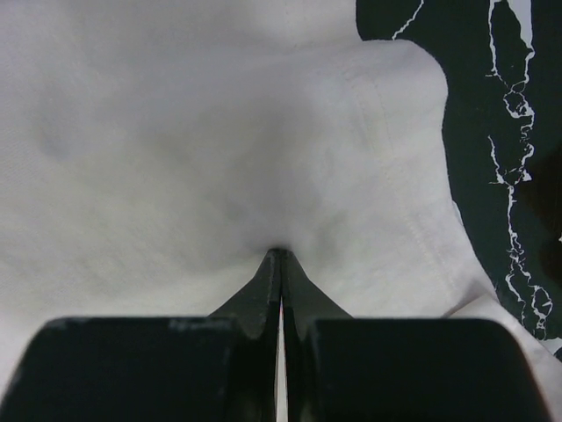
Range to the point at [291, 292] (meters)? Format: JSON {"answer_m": 0.097}
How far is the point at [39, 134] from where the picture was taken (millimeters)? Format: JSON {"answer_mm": 116}
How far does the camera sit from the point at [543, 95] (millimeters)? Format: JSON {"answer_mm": 146}
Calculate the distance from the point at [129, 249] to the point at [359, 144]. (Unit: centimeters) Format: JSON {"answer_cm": 10.0}
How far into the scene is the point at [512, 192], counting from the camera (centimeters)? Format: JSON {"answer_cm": 16.2}
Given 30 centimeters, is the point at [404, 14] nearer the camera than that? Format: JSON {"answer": true}
